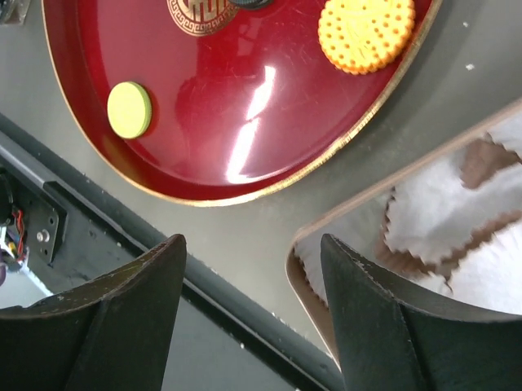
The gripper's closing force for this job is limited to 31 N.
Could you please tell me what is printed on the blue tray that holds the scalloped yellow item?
The tray is red, not blue.
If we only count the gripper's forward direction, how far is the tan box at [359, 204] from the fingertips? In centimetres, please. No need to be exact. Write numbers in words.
two centimetres
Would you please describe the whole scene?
A shiny dark-red tray with a gold rim sits on a grey surface, holding a scalloped yellow cracker-like item, a small pale yellow-green disc and a partly visible dark object near a gold emblem. To the right is part of a tan-edged container with a white and brown interior, and two black gripper fingers reach in from the bottom. At the left, beyond the edge of the surface, there is a dark area with some metal hardware and coloured wires.
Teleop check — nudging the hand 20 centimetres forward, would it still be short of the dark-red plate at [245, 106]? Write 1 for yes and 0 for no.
0
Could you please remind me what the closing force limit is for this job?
31 N.
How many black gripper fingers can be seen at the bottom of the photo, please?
Two.
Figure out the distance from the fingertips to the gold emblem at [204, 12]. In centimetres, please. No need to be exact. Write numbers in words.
seventeen centimetres
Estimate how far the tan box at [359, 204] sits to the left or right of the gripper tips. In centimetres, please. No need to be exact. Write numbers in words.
right by five centimetres
